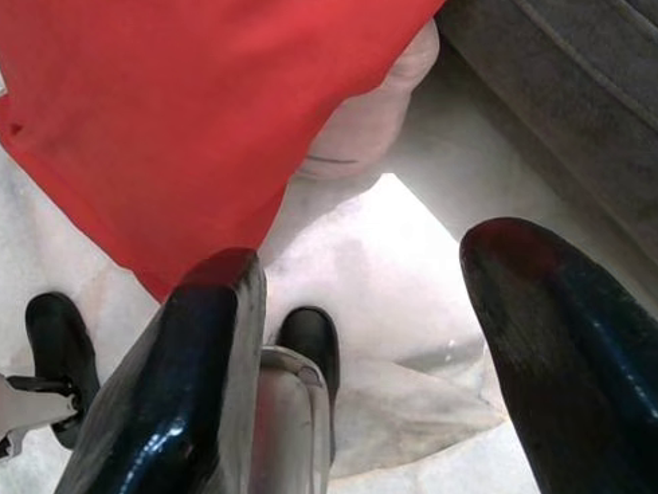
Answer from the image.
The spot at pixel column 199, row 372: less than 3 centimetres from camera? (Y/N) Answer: N.
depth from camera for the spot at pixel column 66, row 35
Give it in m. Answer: Depth: 0.348 metres.
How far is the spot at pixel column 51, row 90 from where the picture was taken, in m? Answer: The depth is 0.414 metres.
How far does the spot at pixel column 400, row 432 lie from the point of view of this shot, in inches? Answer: Around 26.0 inches.
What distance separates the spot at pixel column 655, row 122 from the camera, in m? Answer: It's roughly 0.287 metres from the lens.
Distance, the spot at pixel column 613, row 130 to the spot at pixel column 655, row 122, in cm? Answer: Roughly 2.7 centimetres in a straight line.
